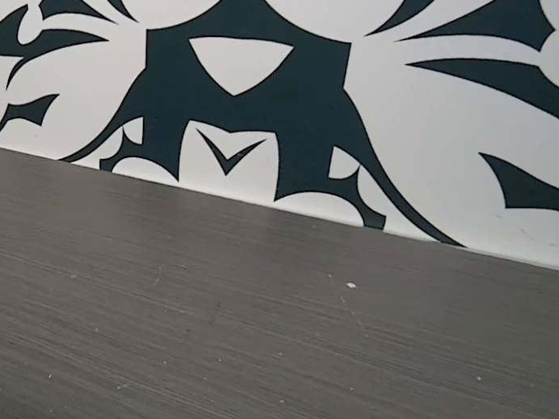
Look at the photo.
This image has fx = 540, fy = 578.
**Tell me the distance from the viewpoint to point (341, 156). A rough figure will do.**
Depth: 66 centimetres.

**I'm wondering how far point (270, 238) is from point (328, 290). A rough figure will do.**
Around 9 centimetres.

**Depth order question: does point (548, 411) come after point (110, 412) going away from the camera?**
Yes

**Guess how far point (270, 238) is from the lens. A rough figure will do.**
The camera is 62 centimetres from point (270, 238).

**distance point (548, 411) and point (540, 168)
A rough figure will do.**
Roughly 24 centimetres.

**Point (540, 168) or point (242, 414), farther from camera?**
Point (540, 168) is the farther one.

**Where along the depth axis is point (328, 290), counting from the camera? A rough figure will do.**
Estimated at 56 centimetres.

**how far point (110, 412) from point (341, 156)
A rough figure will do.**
That's roughly 38 centimetres.

